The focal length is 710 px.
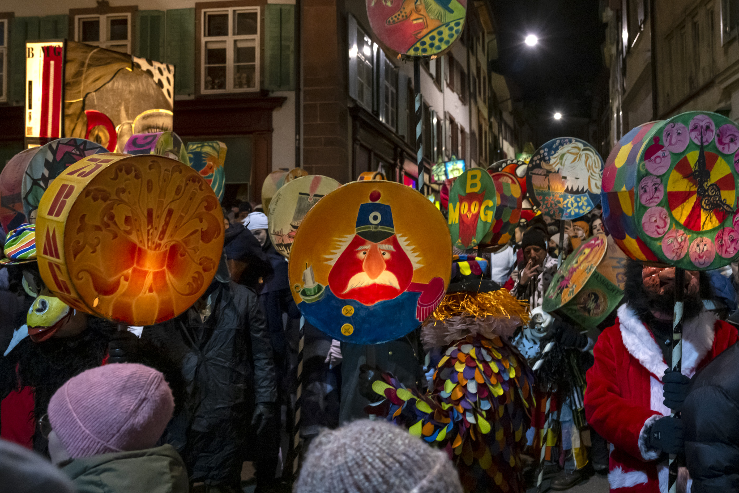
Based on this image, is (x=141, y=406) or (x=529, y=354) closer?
(x=141, y=406)

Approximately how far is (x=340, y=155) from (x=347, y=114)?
1.24m

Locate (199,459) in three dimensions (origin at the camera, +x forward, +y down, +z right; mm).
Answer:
(3960, 1170, -933)

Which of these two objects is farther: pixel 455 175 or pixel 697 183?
pixel 455 175

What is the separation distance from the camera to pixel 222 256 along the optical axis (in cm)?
453

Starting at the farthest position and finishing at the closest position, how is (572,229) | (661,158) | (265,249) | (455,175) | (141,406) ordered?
(455,175), (572,229), (265,249), (661,158), (141,406)

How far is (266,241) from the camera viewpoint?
6.18 metres

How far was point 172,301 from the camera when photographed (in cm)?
290

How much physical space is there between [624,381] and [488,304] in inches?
34.3

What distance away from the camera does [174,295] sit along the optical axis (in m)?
2.91

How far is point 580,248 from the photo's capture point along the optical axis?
445 centimetres

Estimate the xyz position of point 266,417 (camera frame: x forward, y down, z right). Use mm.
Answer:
(4400, 1050, -632)

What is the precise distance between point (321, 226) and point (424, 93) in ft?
73.7

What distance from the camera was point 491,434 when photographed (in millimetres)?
2831

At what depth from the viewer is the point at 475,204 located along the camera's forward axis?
22.7ft

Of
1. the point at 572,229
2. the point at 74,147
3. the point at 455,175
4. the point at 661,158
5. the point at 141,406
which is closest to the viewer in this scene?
the point at 141,406

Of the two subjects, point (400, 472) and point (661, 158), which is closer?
point (400, 472)

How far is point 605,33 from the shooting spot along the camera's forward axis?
34871 mm

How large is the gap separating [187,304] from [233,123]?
44.9ft

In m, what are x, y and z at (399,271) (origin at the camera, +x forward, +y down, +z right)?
(3.08, 0.11, 0.13)

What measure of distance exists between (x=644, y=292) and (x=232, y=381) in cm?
232

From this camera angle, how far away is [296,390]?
466 cm

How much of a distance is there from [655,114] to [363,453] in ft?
57.1
